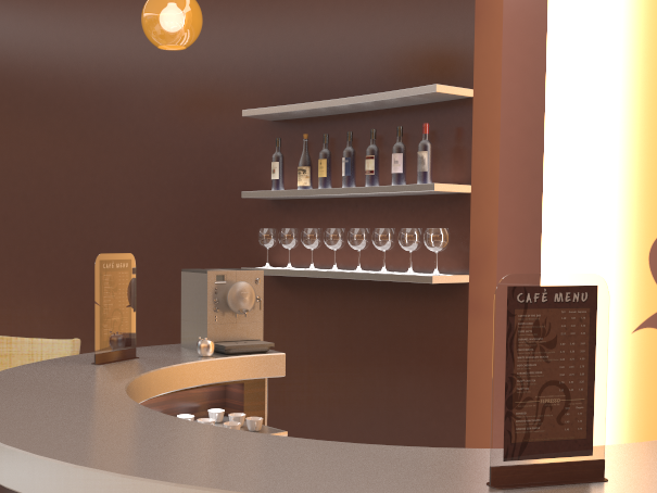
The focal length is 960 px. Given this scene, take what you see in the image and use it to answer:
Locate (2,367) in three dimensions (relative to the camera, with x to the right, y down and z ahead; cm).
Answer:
(-188, 70, 541)

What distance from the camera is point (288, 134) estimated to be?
17.9 ft

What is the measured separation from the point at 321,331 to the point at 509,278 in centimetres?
346

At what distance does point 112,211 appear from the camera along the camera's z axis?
6.11 meters

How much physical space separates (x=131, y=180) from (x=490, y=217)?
2.44 metres

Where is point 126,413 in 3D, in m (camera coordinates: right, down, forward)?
(-0.55, 0.45, 2.56)

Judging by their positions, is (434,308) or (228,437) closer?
(228,437)

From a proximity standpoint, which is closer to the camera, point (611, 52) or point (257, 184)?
point (611, 52)

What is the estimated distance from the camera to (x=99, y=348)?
3546 mm

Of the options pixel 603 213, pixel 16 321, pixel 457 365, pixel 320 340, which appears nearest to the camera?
pixel 457 365

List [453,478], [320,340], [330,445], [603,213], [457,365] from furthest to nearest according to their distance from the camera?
[320,340] → [603,213] → [457,365] → [330,445] → [453,478]

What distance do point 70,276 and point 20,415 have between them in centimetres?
386

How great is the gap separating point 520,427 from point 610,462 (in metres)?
0.34

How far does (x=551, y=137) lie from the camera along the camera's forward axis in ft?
17.3

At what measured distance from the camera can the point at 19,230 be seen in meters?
6.39

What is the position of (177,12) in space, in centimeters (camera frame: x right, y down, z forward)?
(-72, -110, 458)

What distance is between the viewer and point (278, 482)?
1.87 metres

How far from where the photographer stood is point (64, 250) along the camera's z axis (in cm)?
626

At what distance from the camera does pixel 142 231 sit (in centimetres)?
602

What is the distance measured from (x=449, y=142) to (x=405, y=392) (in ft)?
4.15

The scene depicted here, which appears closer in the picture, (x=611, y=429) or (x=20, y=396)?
(x=20, y=396)

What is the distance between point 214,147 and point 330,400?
5.47 feet

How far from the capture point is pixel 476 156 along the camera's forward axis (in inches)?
182
